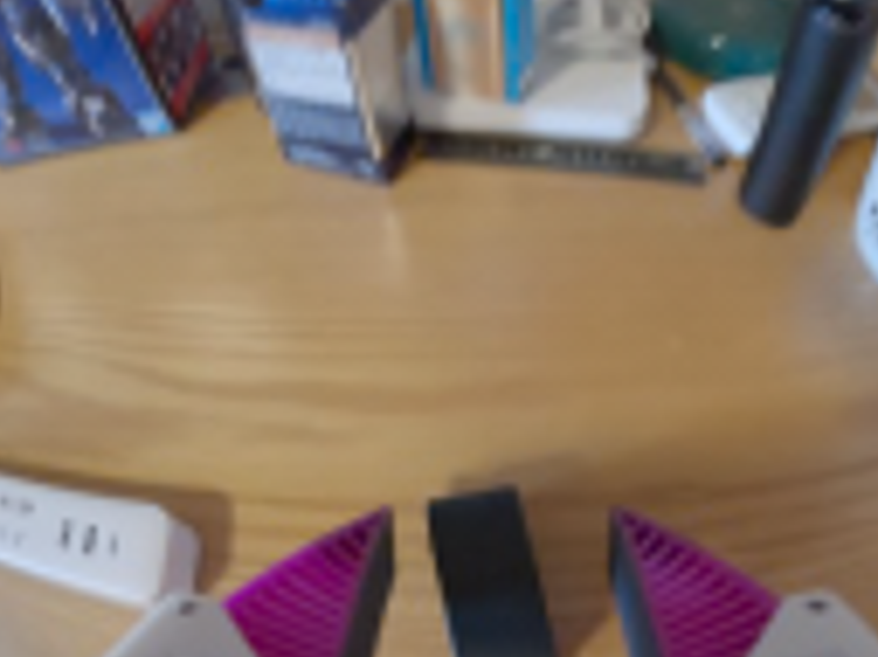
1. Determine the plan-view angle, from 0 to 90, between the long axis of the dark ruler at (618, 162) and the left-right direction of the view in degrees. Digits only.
10
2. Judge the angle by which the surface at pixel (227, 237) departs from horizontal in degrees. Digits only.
0
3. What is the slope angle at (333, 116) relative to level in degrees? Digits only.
89
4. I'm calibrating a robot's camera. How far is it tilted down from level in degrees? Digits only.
59
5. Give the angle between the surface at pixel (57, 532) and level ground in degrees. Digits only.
2
